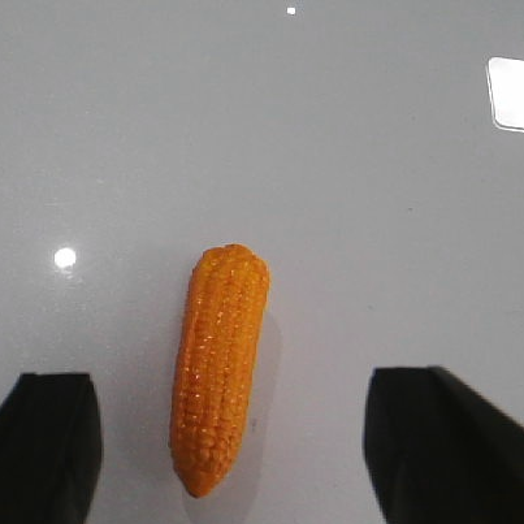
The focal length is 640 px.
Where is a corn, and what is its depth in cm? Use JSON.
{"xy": [230, 278], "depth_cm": 35.7}
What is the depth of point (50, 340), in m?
0.38
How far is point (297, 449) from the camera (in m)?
0.35
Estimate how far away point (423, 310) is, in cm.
39.9
